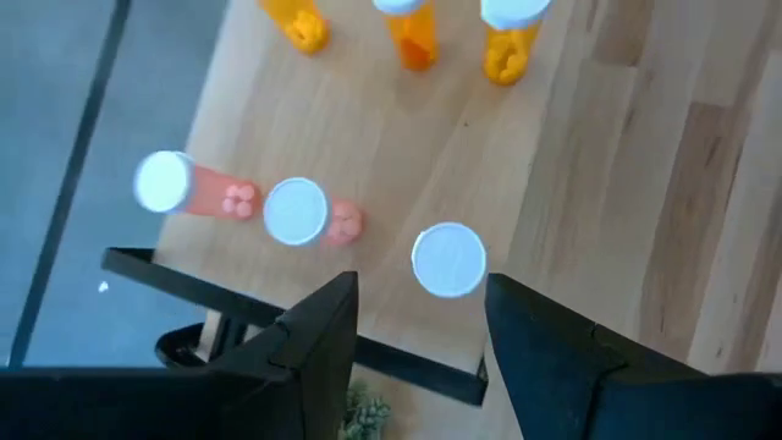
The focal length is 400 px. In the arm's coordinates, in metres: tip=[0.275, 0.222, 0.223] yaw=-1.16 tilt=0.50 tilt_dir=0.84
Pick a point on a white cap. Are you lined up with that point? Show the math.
White cap: at (449, 252)
Going straight down, the gripper lands at: (442, 286)
Gap right in the image ≈ 0.003 m
Gap up in the image ≈ 0.012 m
Image right, in the arm's axes = (cos(yaw), sin(yaw)) = (cos(-1.16), sin(-1.16)) = (0.399, -0.917)
Image up, in the arm's axes = (-sin(yaw), cos(yaw)) = (0.917, 0.399)
Move = gap right · image right + gap up · image up = 0.003 · (0.399, -0.917) + 0.012 · (0.917, 0.399) = (0.012, 0.002) m
Goal = tip + move = (0.275, 0.222) + (0.012, 0.002) = (0.287, 0.224) m
Length of the move = √(0.012² + 0.002²) = 0.012 m
Lined up (within 0.02 m)? 0.012 < 0.02, so yes
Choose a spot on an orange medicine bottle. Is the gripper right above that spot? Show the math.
Orange medicine bottle: at (310, 23)
Going straight down, the gripper lands at: (442, 286)
Gap right in the image ≈ -0.070 m
Gap up in the image ≈ 0.134 m
Image right, in the arm's axes = (cos(yaw), sin(yaw)) = (cos(-1.16), sin(-1.16)) = (0.399, -0.917)
Image up, in the arm's axes = (-sin(yaw), cos(yaw)) = (0.917, 0.399)
Move = gap right · image right + gap up · image up = -0.070 · (0.399, -0.917) + 0.134 · (0.917, 0.399) = (0.095, 0.118) m
Goal = tip + move = (0.275, 0.222) + (0.095, 0.118) = (0.370, 0.340) m
Length of the move = √(0.095² + 0.118²) = 0.151 m
Lined up (within 0.02 m)? 0.151 ≥ 0.02, so no
